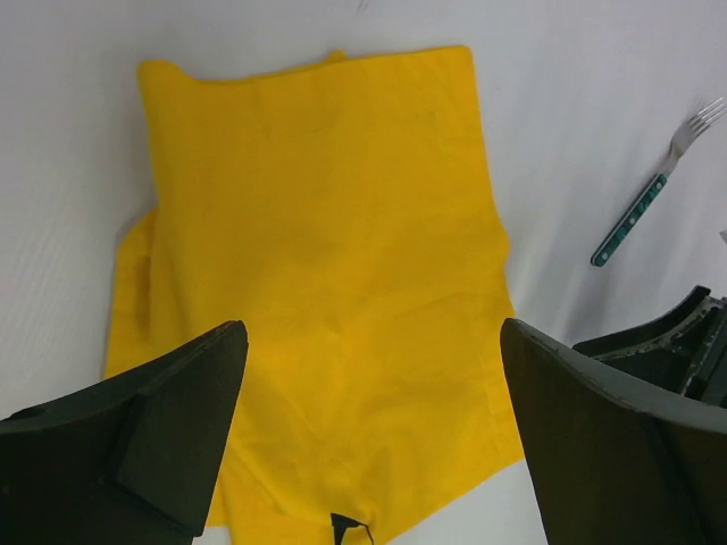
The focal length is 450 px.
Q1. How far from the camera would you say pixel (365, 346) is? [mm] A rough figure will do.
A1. Seen from the camera, pixel (365, 346) lies at a depth of 345 mm.

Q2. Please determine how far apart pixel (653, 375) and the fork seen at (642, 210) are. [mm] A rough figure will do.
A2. The actual distance between pixel (653, 375) and the fork seen at (642, 210) is close to 203 mm.

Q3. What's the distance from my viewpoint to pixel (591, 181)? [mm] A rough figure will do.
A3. The range from the camera to pixel (591, 181) is 412 mm.

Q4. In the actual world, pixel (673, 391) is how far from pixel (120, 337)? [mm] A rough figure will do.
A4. Pixel (673, 391) and pixel (120, 337) sit about 363 mm from each other.

